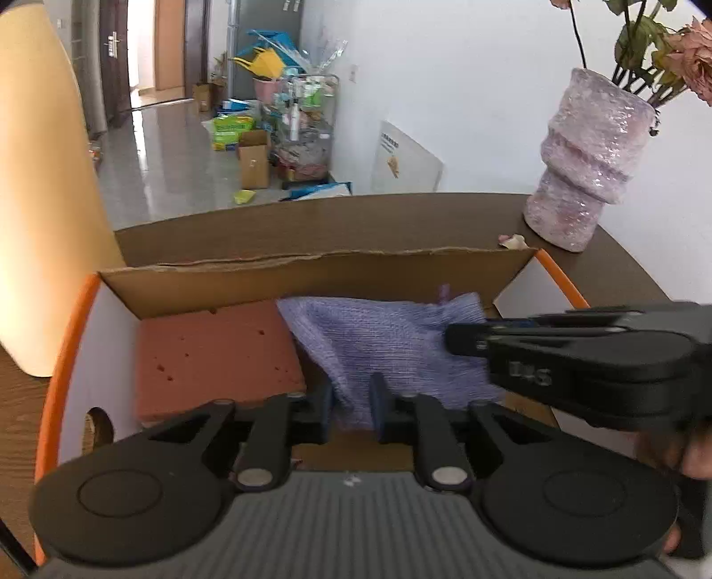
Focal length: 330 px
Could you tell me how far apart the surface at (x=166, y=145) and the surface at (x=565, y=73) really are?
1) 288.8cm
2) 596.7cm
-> 1
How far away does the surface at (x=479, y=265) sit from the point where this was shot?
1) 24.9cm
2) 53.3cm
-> 1
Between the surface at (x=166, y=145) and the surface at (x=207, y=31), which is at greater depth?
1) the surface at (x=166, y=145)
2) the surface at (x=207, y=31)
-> 2
